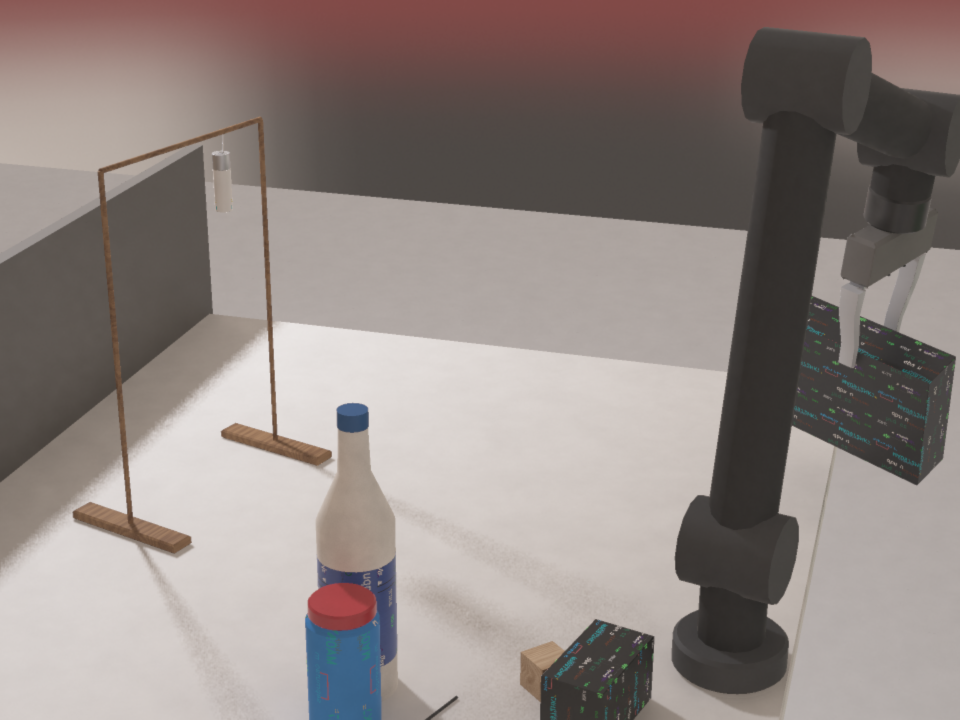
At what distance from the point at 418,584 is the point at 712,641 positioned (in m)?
0.35

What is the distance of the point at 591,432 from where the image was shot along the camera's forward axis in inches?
85.74

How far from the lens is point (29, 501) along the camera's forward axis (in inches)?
78.18

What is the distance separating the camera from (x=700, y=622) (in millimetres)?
1637

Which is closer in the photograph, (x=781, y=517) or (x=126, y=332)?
(x=781, y=517)

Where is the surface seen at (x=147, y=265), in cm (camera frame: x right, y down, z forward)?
(-48.0, -13.6, 235.3)

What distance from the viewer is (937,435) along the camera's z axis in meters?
1.92

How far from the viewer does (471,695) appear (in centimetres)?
161.1

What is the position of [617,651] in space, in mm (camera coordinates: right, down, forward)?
(131, 278, 1553)

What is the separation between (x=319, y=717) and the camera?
4.970ft

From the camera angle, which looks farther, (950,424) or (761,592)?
(950,424)

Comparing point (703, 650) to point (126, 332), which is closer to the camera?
point (703, 650)

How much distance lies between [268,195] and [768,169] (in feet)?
16.34

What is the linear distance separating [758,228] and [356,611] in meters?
0.52

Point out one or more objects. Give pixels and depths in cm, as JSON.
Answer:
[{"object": "battery", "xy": [222, 181], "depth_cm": 191.6}]

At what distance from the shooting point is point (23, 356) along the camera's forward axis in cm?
205.2

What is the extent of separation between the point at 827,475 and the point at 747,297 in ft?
1.92

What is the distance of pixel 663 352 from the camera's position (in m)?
4.89
